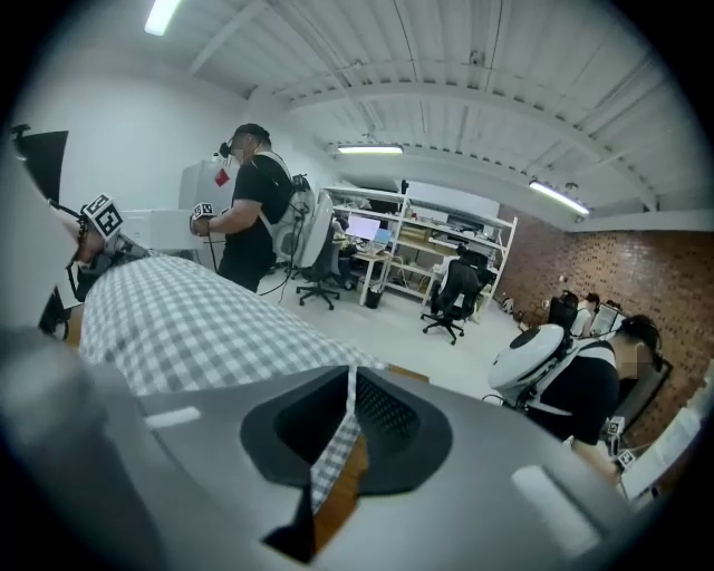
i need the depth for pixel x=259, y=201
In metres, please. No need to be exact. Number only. 0.64
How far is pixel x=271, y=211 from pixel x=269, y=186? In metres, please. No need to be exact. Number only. 0.11
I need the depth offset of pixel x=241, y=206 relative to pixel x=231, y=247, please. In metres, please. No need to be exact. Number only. -0.10
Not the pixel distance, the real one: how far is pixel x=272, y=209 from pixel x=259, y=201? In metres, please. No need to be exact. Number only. 0.07
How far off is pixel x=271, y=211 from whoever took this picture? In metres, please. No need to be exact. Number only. 0.71
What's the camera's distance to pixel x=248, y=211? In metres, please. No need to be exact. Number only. 0.62
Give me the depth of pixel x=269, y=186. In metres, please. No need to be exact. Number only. 0.65
